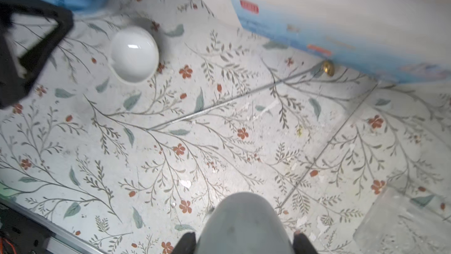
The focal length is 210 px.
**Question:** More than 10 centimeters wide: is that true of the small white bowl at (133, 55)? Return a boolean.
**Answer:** False

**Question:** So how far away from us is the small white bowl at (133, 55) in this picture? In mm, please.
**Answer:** The depth is 268 millimeters.

